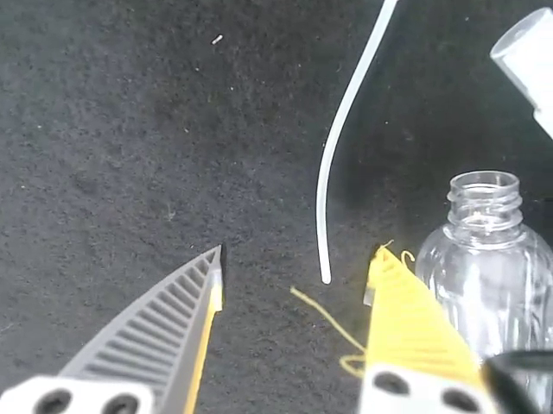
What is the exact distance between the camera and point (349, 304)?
0.16 meters

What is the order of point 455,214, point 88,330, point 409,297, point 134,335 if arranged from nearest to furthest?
point 134,335 → point 409,297 → point 455,214 → point 88,330

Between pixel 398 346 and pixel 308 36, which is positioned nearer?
pixel 398 346

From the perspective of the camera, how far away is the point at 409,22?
0.12 m

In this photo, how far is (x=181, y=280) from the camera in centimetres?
10.3

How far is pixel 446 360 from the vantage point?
8.2 centimetres

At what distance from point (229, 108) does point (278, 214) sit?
43 millimetres

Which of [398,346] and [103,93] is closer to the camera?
[398,346]

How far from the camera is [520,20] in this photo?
11.6 cm

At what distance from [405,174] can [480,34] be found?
1.87 inches

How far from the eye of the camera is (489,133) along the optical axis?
12.9cm

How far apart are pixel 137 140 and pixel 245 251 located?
0.191 feet

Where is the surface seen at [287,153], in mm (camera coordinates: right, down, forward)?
(7, -17, 138)

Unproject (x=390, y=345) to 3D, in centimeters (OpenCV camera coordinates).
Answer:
(2.8, 3.3, 9.0)

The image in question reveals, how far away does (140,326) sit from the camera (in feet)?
0.28

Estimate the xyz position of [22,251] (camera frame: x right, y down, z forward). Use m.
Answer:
(-0.105, 0.021, 0.168)

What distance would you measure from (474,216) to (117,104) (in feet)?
0.42

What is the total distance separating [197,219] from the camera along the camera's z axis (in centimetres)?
15.2

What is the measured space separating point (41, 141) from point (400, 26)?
132 millimetres

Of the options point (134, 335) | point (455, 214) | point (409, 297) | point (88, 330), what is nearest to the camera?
point (134, 335)

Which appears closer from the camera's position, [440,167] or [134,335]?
[134,335]

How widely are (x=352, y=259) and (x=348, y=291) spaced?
1.5 cm

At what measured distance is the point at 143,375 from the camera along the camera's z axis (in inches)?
2.93
